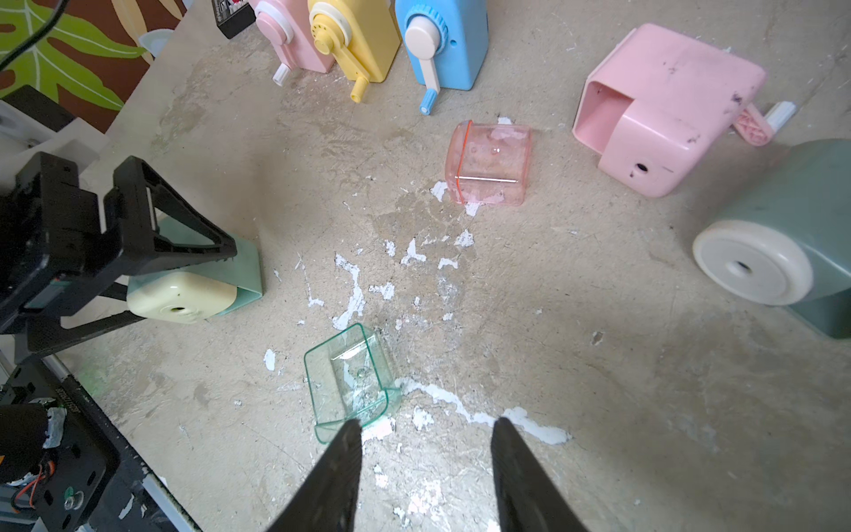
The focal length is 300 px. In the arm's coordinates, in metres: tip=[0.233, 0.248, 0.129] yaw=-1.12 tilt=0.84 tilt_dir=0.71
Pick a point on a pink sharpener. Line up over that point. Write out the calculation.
Pink sharpener: at (669, 89)
Going straight down, the gripper lands at: (473, 406)
Error right in the picture: about 0.126 m
Error up in the picture: about 0.162 m
Picture right, in the arm's axes = (cos(yaw), sin(yaw)) = (cos(-1.12), sin(-1.12)) = (0.436, -0.900)
Picture up, in the arm's axes = (-sin(yaw), cos(yaw)) = (0.900, 0.436)
Move = error right * picture right + error up * picture up = 0.126 * (0.436, -0.900) + 0.162 * (0.900, 0.436) = (0.201, -0.043) m
Target = tip + move = (0.233, 0.248) + (0.201, -0.043) = (0.434, 0.205) m
Distance to move = sqrt(0.201^2 + (-0.043)^2) = 0.206 m
Already lined up (within 0.02 m)? 0.206 >= 0.02, so no
